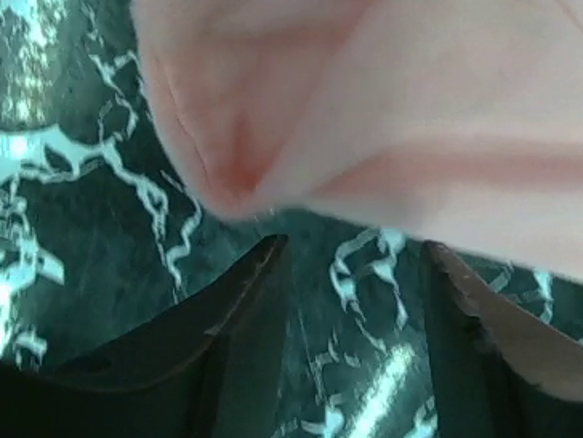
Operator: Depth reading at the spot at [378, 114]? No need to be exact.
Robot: around 0.14 m
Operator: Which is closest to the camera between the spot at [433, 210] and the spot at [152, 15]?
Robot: the spot at [152, 15]
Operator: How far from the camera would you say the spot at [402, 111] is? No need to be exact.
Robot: around 0.14 m
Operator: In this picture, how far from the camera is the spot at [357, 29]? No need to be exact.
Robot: around 0.13 m
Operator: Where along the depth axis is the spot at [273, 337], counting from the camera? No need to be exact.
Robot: around 0.12 m
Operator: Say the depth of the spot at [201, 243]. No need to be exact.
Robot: around 0.17 m
